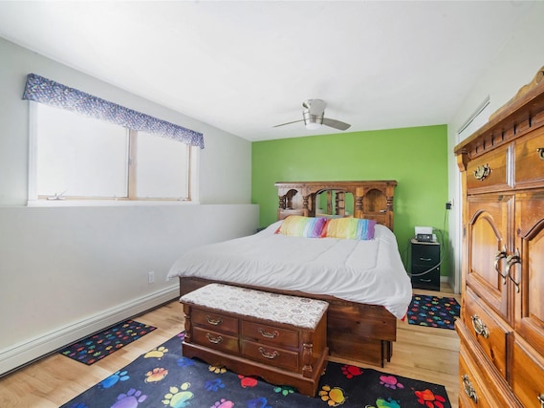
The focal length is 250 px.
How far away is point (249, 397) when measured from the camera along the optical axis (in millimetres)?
1491

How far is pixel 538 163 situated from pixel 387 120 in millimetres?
3263

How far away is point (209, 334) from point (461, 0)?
8.54 ft

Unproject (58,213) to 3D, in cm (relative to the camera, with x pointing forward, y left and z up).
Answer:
(209, 170, -8)

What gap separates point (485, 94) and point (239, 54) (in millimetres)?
2124

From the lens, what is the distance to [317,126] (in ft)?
9.67

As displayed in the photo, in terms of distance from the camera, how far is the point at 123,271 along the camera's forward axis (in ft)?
8.41

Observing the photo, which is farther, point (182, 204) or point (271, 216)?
point (271, 216)

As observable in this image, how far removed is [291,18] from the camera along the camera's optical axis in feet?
5.07

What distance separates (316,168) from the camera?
14.0ft

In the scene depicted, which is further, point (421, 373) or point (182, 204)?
point (182, 204)

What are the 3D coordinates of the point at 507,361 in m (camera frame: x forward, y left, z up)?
(0.62, -0.62, -0.41)

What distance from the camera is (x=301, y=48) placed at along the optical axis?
72.5 inches

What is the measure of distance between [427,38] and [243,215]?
10.9 ft

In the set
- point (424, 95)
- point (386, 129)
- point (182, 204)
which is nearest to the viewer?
point (424, 95)

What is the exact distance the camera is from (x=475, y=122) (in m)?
2.47

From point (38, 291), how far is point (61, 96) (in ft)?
5.10

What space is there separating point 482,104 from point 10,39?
3776 millimetres

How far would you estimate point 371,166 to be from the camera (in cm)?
391

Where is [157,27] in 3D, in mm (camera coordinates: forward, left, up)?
(1685, 750, 1165)

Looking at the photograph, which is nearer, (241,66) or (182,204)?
(241,66)

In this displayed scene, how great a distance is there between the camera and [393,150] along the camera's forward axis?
3776 mm

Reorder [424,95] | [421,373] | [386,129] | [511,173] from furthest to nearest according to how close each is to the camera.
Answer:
[386,129], [424,95], [421,373], [511,173]
